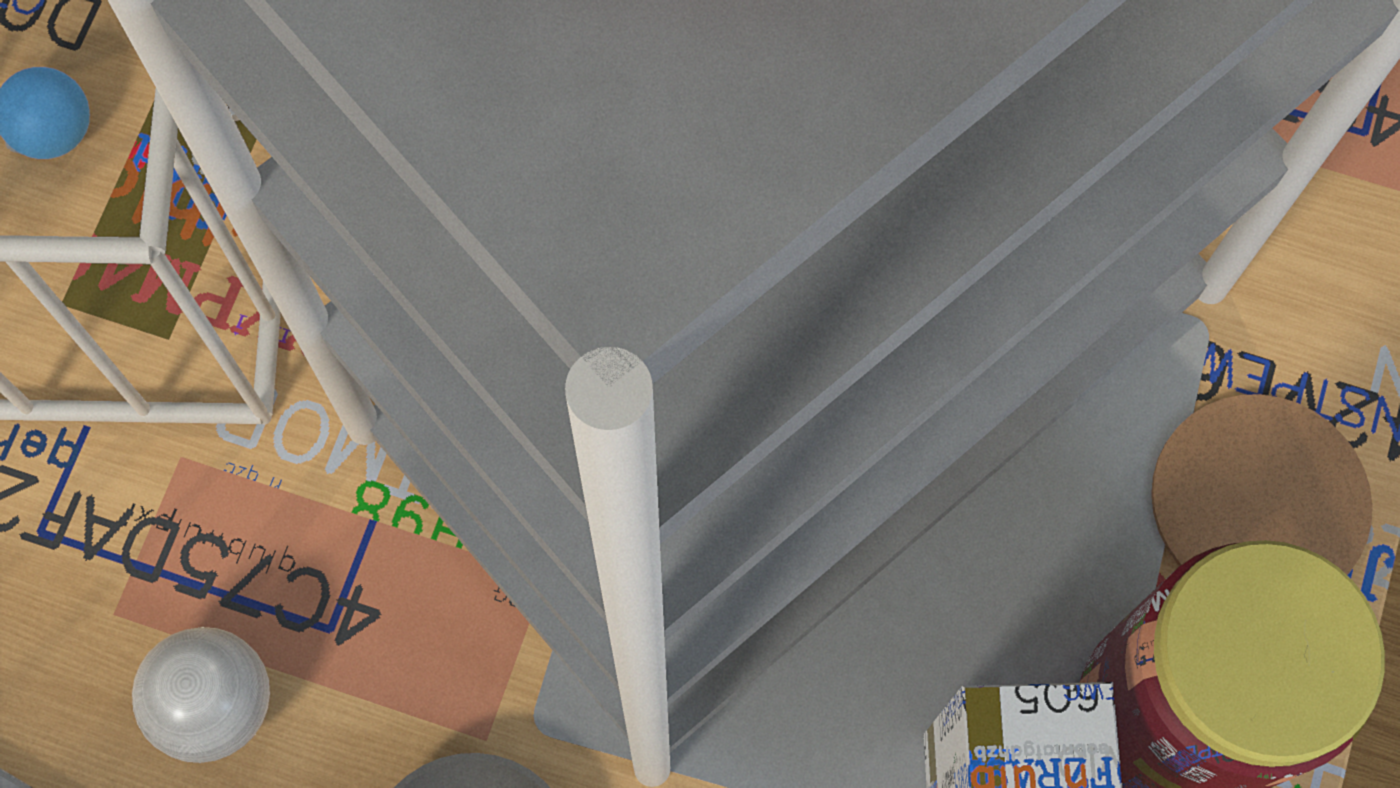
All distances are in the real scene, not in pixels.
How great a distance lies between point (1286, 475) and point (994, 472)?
0.132m

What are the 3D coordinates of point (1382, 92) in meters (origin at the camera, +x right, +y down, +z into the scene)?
(0.330, -0.146, 0.978)

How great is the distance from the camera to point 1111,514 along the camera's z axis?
2.991 ft

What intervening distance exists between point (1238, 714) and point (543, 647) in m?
0.310

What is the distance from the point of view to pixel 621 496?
15.95 inches

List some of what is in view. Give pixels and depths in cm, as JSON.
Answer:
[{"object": "jar", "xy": [1241, 670], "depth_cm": 73.6}]

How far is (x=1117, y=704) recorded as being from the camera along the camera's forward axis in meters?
0.802

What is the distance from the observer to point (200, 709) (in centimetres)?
82.9

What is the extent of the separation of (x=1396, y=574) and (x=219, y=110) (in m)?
1.255

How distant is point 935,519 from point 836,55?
531mm

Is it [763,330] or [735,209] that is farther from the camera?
[763,330]

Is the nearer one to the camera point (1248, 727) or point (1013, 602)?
point (1248, 727)

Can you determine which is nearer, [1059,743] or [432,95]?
[432,95]

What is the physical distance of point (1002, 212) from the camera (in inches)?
20.27

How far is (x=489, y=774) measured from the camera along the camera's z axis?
862mm

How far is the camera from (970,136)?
521 millimetres

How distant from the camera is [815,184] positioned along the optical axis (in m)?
0.375

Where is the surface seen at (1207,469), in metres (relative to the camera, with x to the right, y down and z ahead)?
(0.230, 0.034, 0.914)
